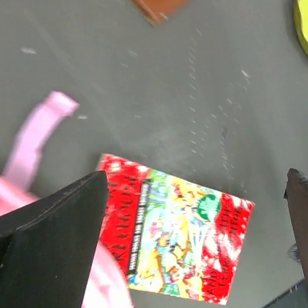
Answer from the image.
The gap from the gripper tips to the book at (173, 237) is around two hundred thirty-five millimetres.
